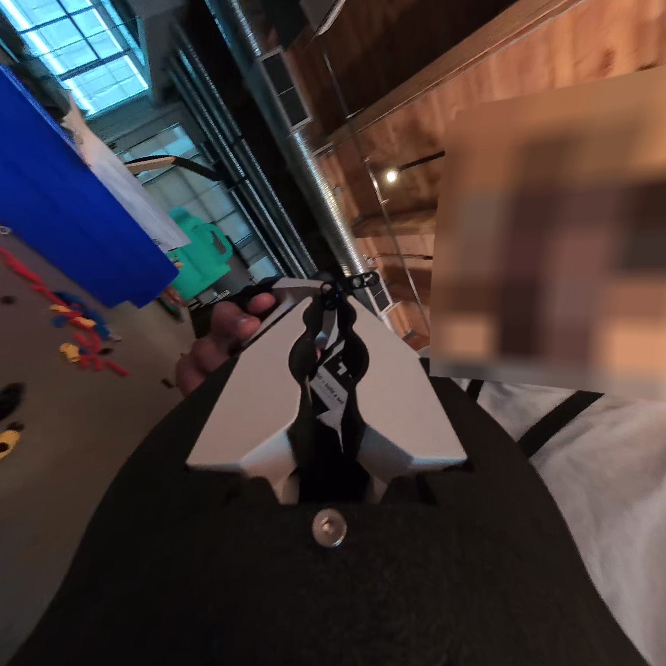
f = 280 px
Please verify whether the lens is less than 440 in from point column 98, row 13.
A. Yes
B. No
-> A
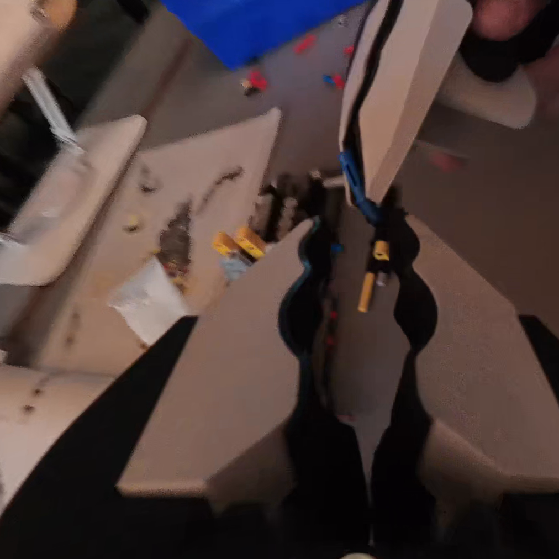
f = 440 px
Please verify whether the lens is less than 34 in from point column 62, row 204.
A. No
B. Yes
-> B
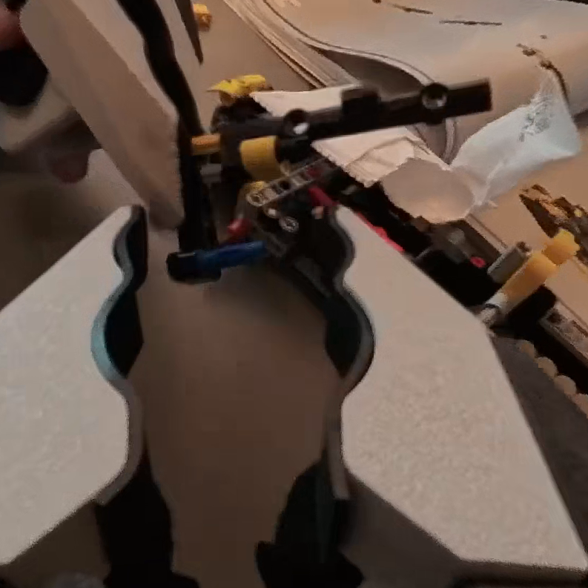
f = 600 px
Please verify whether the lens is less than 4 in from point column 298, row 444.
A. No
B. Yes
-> A
